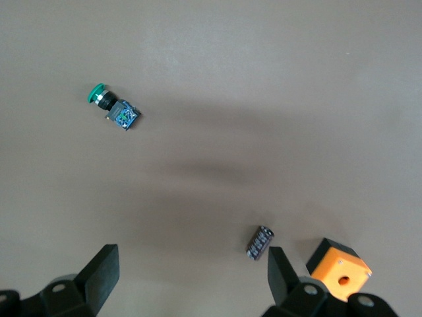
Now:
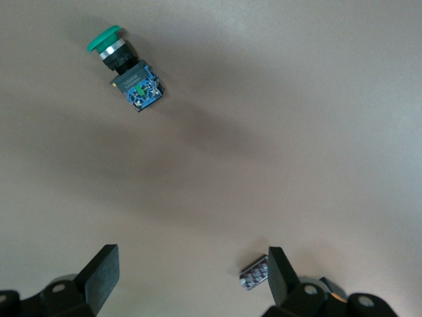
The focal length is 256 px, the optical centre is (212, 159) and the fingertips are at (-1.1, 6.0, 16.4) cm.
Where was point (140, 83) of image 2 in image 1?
[122, 112]
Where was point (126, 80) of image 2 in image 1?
[113, 113]
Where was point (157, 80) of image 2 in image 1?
[133, 108]
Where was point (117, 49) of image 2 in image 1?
[103, 96]
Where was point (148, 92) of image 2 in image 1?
[128, 116]
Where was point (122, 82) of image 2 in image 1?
[111, 114]
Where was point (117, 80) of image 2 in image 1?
[108, 114]
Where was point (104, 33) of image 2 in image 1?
[94, 89]
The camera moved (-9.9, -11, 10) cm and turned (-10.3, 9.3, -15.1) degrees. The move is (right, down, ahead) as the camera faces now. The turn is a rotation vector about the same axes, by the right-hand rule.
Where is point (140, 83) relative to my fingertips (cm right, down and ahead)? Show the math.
In image 1: (122, 112)
Lens distortion: small
With the camera's turn undone = (122, 112) rotated by (10.3, -9.3, 15.1) degrees = (90, 26)
Shift in y = 26 − 83 = -57 px
Pixels from centre = 26 − 159 = -133 px
Depth = (focal length × move down − pixels from centre × move ahead) ÷ shift = (256 × (-11) − (-133) × 10) ÷ (-57) = (-2816 − (-1330)) ÷ (-57) = -1486 ÷ (-57) = 26.1 cm
Right of the camera = (x − centre x) × depth ÷ focal length = (140 − 212) × 26.1 ÷ 256 = -7.3 cm
Down from the camera = (y − centre y) × depth ÷ focal length = (83 − 159) × 26.1 ÷ 256 = -7.7 cm
Offset = (right, down, depth) − fingertips = (-7.3, -7.7, 26.1) − (-1.1, 6.0, 16.4) = (-6.2, -13.7, 9.7) cm
Between the fingers? no
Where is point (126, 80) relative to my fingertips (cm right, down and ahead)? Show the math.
In image 1: (113, 113)
Lens distortion: small
With the camera's turn undone = (113, 113) rotated by (10.3, -9.3, 15.1) degrees = (79, 23)
Shift in y = 23 − 80 = -57 px
Pixels from centre = 23 − 159 = -136 px
Depth = (focal length × move down − pixels from centre × move ahead) ÷ shift = (256 × (-11) − (-136) × 10) ÷ (-57) = (-2816 − (-1360)) ÷ (-57) = -1456 ÷ (-57) = 25.5 cm
Right of the camera = (x − centre x) × depth ÷ focal length = (126 − 212) × 25.5 ÷ 256 = -8.6 cm
Down from the camera = (y − centre y) × depth ÷ focal length = (80 − 159) × 25.5 ÷ 256 = -7.9 cm
Offset = (right, down, depth) − fingertips = (-8.6, -7.9, 25.5) − (-1.1, 6.0, 16.4) = (-7.5, -13.9, 9.1) cm
Between the fingers? no
